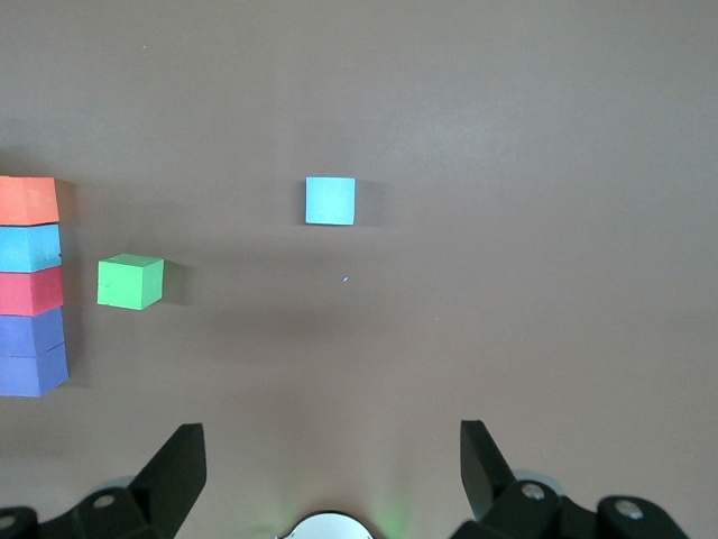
Cutting away the image from the top down, is the green cube at column 128, row 277 gone before the light blue block at column 330, row 195?
=> No
If this image were mirrored top-to-bottom, would the light blue block at column 330, row 195 then be to the right or left of the red block at column 28, row 294?
=> Right
With the origin at the green cube at column 128, row 277 and x increasing to the left in the image, is the light blue block at column 330, row 195's x coordinate positive or negative?
=> Negative
